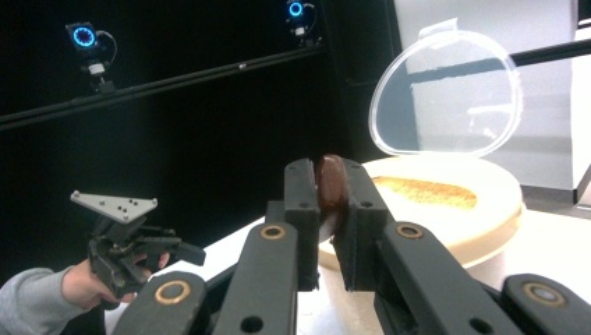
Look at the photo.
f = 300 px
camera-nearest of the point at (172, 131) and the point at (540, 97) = point at (172, 131)
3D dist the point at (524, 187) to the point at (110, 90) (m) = 2.0
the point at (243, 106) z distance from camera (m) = 1.3
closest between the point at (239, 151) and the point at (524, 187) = point at (239, 151)
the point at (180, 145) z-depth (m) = 1.2
